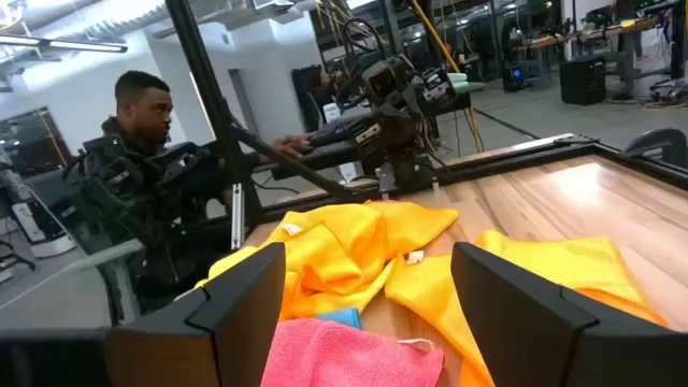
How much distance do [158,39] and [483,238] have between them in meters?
5.268

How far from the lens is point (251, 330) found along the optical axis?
0.076 m

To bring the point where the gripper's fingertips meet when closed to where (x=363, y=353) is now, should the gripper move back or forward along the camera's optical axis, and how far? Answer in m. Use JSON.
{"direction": "forward", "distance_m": 0.206}

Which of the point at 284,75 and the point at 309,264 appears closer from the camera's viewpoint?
the point at 309,264

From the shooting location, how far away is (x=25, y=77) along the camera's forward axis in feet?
14.068

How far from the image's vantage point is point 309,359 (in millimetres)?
310

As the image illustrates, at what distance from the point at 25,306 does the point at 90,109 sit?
9.378 ft

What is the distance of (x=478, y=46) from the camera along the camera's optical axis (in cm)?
483.3

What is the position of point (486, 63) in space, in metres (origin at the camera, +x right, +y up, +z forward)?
(2.016, 1.861, 4.890)

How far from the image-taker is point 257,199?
0.827 metres

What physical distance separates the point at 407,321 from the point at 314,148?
2.830 feet

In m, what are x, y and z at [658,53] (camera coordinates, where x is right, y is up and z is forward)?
(3.487, 1.582, 3.833)

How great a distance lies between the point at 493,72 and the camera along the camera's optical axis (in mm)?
4910

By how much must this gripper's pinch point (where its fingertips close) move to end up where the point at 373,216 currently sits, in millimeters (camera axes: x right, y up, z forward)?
(32, -10, 382)

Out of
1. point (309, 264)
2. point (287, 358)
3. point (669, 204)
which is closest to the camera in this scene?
point (287, 358)

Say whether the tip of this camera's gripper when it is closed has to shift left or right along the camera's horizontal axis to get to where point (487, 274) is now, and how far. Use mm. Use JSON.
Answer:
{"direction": "right", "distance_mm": 25}

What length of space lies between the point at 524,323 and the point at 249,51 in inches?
207.44

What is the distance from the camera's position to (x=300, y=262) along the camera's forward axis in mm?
411

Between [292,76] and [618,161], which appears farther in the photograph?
[292,76]

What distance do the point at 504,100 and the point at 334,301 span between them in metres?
5.314

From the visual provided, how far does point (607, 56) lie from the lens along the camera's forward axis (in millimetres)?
4171

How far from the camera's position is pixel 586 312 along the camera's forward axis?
64 millimetres

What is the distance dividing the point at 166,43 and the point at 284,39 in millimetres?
1547

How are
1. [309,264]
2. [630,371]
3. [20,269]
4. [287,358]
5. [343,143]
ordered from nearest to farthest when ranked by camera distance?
[630,371] < [287,358] < [309,264] < [343,143] < [20,269]

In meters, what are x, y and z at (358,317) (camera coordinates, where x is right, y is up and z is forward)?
(0.017, -0.132, 0.379)

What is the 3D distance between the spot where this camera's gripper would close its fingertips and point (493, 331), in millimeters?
39

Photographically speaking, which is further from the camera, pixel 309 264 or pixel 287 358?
pixel 309 264
